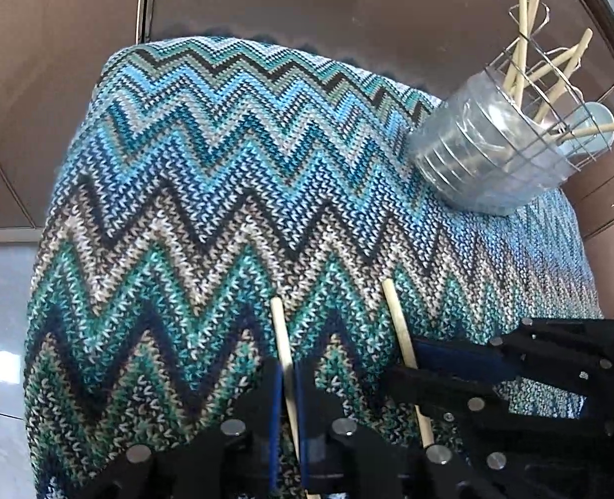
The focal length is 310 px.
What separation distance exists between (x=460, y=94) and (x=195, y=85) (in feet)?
0.57

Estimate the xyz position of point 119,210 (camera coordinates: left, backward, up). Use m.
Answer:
(0.081, -0.115, 0.019)

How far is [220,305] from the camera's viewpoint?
118 millimetres

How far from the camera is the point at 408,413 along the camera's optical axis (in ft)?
0.42

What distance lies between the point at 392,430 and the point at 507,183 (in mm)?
179

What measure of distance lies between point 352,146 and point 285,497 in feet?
0.66

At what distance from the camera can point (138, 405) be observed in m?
0.09

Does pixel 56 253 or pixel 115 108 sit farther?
pixel 115 108

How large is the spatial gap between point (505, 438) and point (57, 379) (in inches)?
6.19

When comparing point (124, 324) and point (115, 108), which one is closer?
point (124, 324)

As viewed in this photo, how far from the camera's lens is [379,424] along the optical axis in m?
0.12

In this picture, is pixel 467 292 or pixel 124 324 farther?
pixel 467 292

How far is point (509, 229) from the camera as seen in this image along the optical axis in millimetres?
236

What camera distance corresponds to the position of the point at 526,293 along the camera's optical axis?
208 mm

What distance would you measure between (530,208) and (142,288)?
0.36m

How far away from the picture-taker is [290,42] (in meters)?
0.25

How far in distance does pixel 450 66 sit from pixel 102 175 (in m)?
0.34

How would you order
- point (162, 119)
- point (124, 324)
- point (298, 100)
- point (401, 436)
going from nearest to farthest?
point (124, 324) < point (401, 436) < point (162, 119) < point (298, 100)

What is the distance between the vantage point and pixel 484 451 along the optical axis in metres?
0.07

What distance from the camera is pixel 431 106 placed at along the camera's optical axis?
28.5cm

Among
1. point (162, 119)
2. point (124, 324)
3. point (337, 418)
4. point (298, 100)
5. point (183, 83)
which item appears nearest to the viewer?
point (337, 418)

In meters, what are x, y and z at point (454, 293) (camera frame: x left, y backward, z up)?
(-0.091, -0.171, -0.025)

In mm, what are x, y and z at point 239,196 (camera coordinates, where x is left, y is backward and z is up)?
(32, -144, 26)
